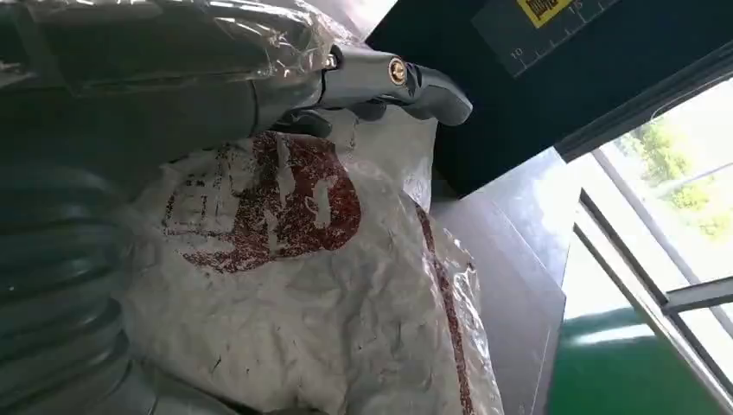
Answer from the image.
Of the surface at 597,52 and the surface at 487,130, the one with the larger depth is the surface at 487,130.
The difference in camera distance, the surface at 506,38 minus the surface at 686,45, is 42 mm.
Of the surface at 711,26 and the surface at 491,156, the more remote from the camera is the surface at 491,156.
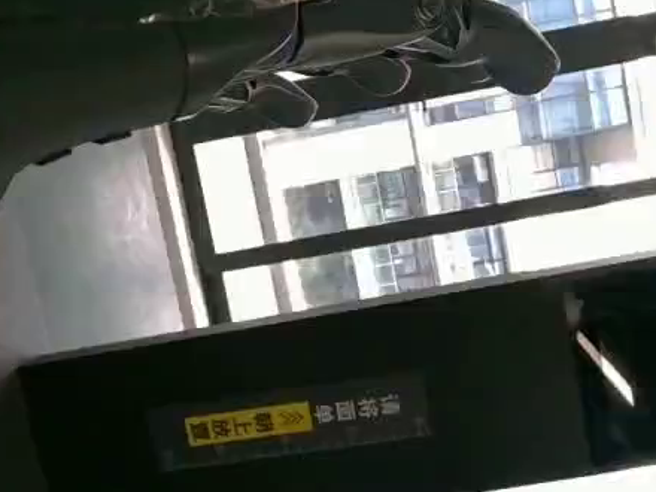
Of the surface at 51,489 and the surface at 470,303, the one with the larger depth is the surface at 51,489.
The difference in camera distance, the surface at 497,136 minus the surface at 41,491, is 1907 mm.
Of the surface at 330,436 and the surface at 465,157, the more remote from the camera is the surface at 465,157.
